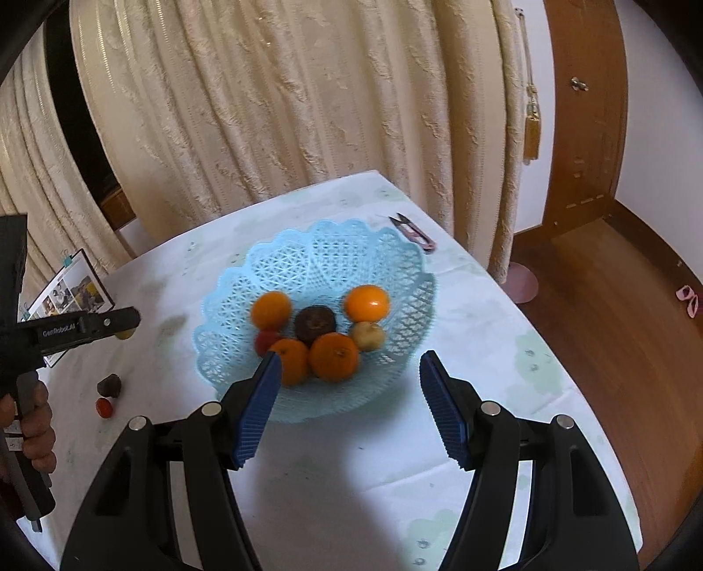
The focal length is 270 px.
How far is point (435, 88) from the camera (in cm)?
53.8
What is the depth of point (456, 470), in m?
0.145
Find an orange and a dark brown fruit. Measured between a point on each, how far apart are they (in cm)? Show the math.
Orange: at (333, 352), depth ≈ 20.0 cm
Dark brown fruit: at (316, 319), depth ≈ 23.4 cm
Difference across the image ≈ 2.6 cm
Depth difference = 23.4 - 20.0 = 3.4 cm
Total distance = √(difference across the image² + depth difference²) = √(2.6² + 3.4²) = 4.3 cm
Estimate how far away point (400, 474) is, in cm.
15.3
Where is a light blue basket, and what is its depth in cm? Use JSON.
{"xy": [316, 264], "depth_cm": 30.0}
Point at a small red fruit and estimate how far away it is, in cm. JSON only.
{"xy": [264, 340], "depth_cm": 23.1}
